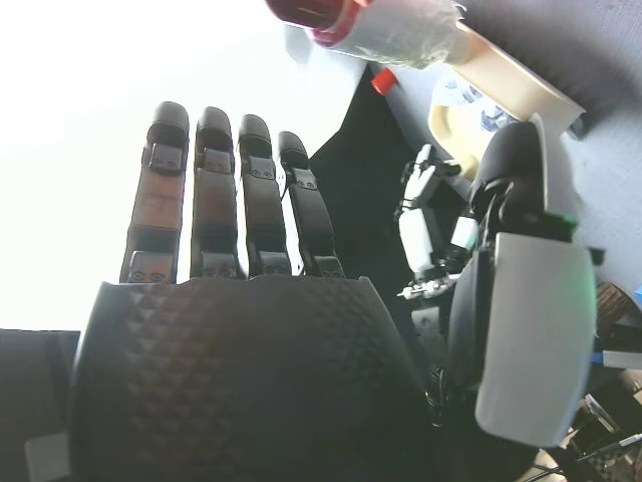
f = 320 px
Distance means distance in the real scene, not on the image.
* **spatial distance pixel (525, 88) to pixel (512, 49):** 6.4 centimeters
* **less depth (pixel (480, 26) vs pixel (506, 60)):** pixel (506, 60)
* **depth reading for pixel (553, 111):** 18.1 centimeters
* **distance from camera to pixel (552, 93):** 17.5 centimeters
